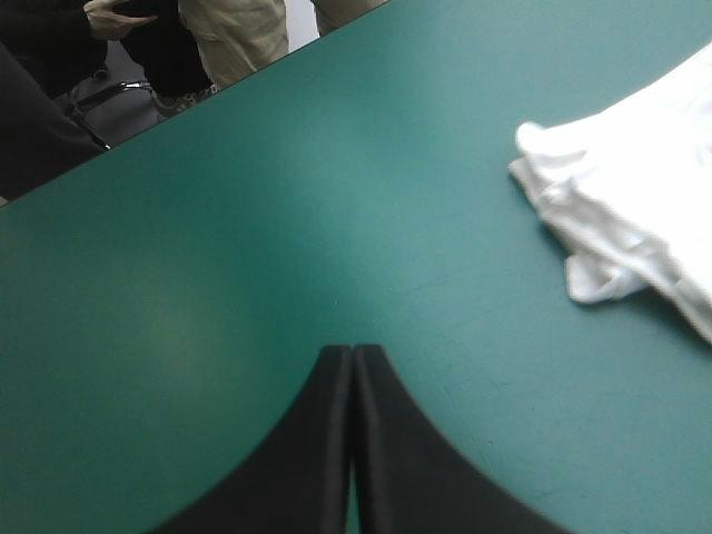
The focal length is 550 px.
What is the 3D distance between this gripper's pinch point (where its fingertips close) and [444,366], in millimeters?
338

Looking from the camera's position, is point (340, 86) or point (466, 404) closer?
point (466, 404)

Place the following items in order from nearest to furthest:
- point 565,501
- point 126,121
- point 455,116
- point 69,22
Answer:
1. point 565,501
2. point 455,116
3. point 69,22
4. point 126,121

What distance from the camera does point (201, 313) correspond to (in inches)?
20.33

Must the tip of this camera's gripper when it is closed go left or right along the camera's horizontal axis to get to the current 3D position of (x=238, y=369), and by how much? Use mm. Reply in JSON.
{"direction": "left", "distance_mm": 100}

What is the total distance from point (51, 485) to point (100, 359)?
0.111 meters

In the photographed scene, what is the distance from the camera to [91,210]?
60.1 centimetres

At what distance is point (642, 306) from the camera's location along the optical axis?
1.396 ft

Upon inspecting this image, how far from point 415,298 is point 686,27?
0.359 meters

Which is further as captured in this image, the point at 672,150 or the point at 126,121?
the point at 126,121

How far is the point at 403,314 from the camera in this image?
46.8 centimetres

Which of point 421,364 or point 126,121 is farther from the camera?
point 126,121

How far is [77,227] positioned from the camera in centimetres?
59.6

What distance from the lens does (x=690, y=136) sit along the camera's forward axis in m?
0.471

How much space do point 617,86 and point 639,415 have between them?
291 millimetres

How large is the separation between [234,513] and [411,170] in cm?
47.8

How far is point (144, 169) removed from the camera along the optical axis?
1.992 feet

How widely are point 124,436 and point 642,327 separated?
43.6 cm

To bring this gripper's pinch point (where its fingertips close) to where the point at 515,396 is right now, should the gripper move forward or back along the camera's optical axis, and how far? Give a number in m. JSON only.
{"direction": "forward", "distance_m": 0.300}

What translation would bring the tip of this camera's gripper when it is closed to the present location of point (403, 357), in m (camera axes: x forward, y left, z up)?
(0.333, -0.041, -0.066)

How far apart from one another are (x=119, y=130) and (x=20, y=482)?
1.821 m

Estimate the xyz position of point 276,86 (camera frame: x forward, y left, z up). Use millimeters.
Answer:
(610, 83, 170)

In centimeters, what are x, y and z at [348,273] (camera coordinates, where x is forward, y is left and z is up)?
(49.7, 0.2, -3.0)

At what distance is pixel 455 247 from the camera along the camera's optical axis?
0.481 metres

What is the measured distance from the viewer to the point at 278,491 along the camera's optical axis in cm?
6.7

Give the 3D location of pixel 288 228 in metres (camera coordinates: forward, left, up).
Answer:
(0.531, 0.061, 0.011)

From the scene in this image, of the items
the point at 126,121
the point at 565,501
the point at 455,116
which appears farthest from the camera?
the point at 126,121
